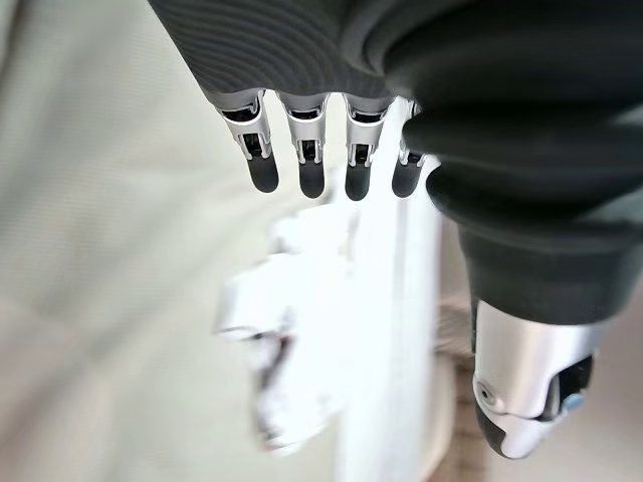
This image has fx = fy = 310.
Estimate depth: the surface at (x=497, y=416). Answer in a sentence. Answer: It's roughly 87 mm from the lens.
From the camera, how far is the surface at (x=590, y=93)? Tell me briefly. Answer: Around 45 mm.
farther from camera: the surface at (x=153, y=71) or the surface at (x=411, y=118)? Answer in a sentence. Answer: It's the surface at (x=153, y=71).
